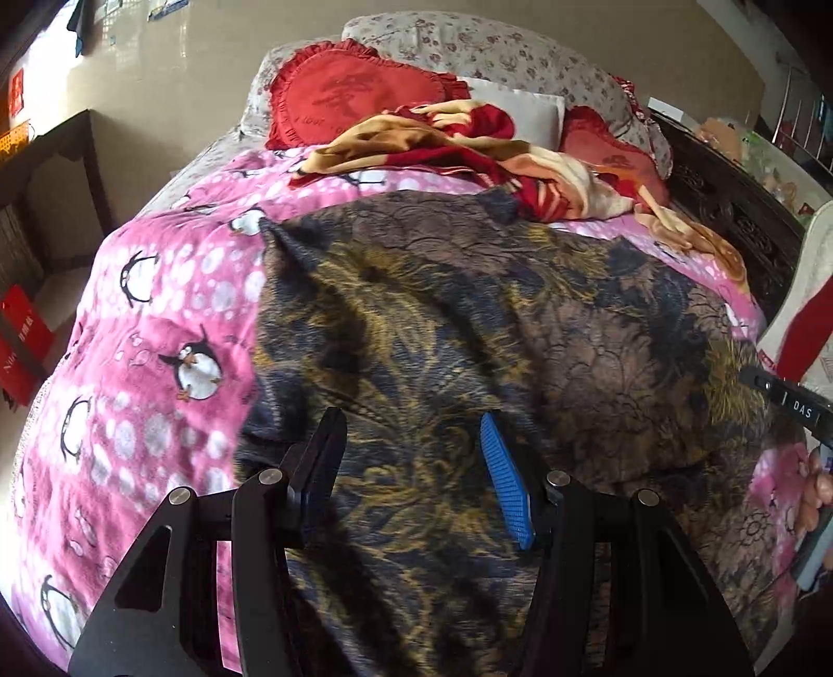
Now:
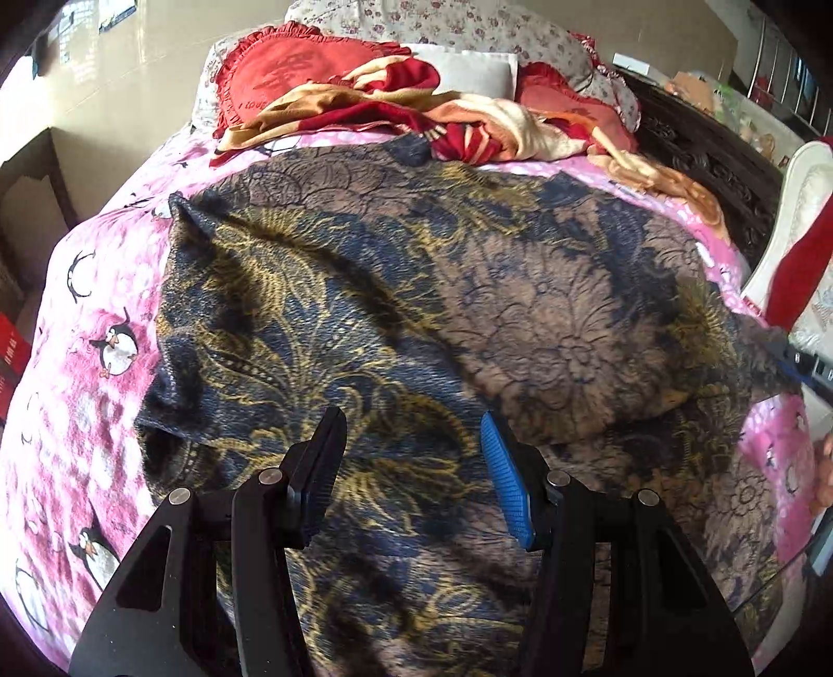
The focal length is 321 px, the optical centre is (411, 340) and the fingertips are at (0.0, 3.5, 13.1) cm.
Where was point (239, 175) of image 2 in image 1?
[343, 209]
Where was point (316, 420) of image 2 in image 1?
[427, 457]
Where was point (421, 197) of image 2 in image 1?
[515, 257]
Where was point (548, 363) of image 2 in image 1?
[609, 416]
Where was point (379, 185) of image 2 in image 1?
[478, 241]
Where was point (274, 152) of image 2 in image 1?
[361, 183]
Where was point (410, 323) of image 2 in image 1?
[509, 369]
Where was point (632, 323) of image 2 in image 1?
[671, 383]
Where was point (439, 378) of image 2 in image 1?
[534, 426]
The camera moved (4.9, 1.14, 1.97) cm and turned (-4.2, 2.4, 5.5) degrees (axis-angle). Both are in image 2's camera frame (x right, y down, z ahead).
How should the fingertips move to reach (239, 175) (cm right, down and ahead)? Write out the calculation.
Same point in image 1: (343, 209)
Lens distortion: too large to triangulate
Estimated depth: about 17.0 cm
Right of the camera: about -11.4 cm
Down from the camera: about -10.9 cm
From the fingertips = (right, down, depth) - fingertips = (-11.4, -10.9, 17.0) - (0.0, 3.5, 13.1) = (-11.4, -14.4, 3.9) cm
Would the fingertips close on that exact spot? no
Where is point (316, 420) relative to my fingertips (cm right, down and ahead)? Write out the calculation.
Same point in image 1: (427, 457)
Lens distortion: small
Without the rotation = (427, 457) rotated by (4.2, -2.4, -5.5) degrees = (423, 429)
Disparity in x = 423 - 316 = 107 px
Pixels from centre = 423 - 411 = 12 px
Depth = (focal length * move right - pixels from centre * move ahead) / disparity = (321 * 4.9 - 12 * 1.97) / 107 = (1572.9 - 23.64) / 107 = 1549.26 / 107 = 14.5 cm
Right of the camera: about -4.5 cm
Down from the camera: about 3.8 cm
From the fingertips = (right, down, depth) - fingertips = (-4.5, 3.8, 14.5) - (0.0, 3.5, 13.1) = (-4.5, 0.3, 1.4) cm
Would the fingertips close on that exact spot? maybe
